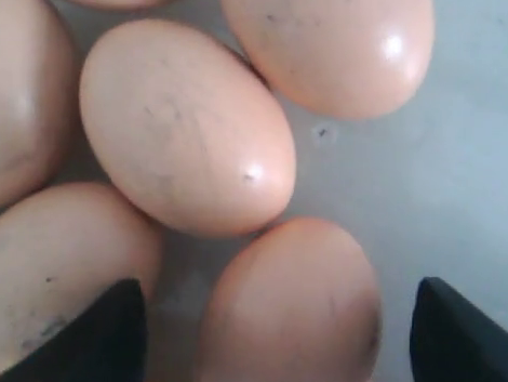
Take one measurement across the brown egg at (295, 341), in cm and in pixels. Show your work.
True size: about 3.8 cm
Edges: (203, 319), (375, 361)
Apparent size = sqrt((375 - 203)^2 + (361 - 319)^2) = 177 px
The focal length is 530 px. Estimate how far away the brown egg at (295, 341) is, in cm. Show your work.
Depth = focal length * true size / apparent size = 530 * 3.8 / 177 = 11.4 cm
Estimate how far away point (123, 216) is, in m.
0.123
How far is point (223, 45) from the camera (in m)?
0.118
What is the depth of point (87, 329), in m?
0.092
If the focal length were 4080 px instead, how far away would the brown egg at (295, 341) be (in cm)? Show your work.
Depth = focal length * true size / apparent size = 4080 * 3.8 / 177 = 87.6 cm
